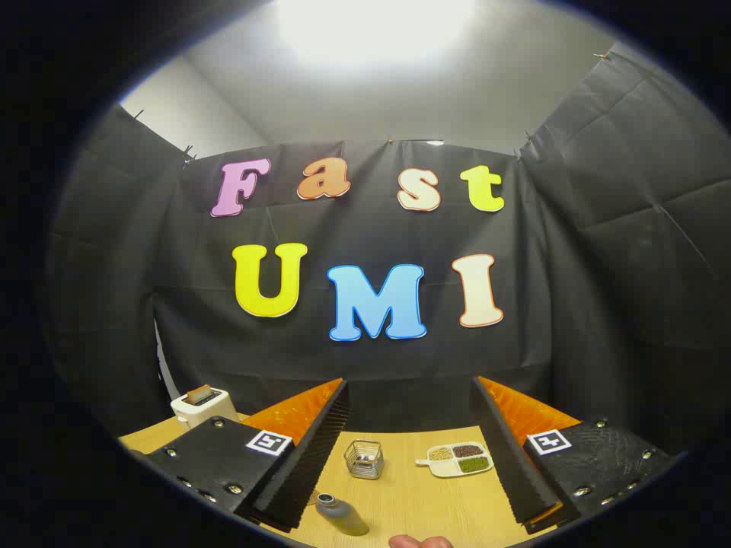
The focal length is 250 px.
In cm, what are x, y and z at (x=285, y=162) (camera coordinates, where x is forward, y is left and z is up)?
(105.6, 41.0, 61.0)

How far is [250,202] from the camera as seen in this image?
3.330ft

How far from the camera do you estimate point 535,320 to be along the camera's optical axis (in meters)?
0.758

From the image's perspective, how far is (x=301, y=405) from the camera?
11.4cm

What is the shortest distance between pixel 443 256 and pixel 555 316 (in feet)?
1.673

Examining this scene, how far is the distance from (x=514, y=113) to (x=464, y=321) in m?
2.041

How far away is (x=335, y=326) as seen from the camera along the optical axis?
0.865 metres

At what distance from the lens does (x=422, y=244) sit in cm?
91.6

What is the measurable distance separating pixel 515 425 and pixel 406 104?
93.32 inches

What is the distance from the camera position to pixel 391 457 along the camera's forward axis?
1.663 ft

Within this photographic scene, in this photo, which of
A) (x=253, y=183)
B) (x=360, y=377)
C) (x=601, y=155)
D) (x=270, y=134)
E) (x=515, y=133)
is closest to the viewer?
(x=601, y=155)

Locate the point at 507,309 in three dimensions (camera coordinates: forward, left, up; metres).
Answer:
(0.813, -0.523, -0.151)

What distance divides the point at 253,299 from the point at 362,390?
1.861ft

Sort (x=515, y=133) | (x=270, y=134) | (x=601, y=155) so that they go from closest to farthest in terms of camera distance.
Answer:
(x=601, y=155)
(x=515, y=133)
(x=270, y=134)

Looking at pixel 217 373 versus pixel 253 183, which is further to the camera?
pixel 253 183

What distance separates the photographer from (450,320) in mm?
841

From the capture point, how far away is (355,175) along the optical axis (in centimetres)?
100.7

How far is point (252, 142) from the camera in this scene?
2.153 m

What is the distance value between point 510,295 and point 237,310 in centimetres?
106.9

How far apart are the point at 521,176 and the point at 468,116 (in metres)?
1.206

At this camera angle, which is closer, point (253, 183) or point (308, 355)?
point (308, 355)

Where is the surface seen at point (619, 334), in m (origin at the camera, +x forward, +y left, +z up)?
(0.394, -0.684, -0.189)

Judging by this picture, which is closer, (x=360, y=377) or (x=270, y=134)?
(x=360, y=377)
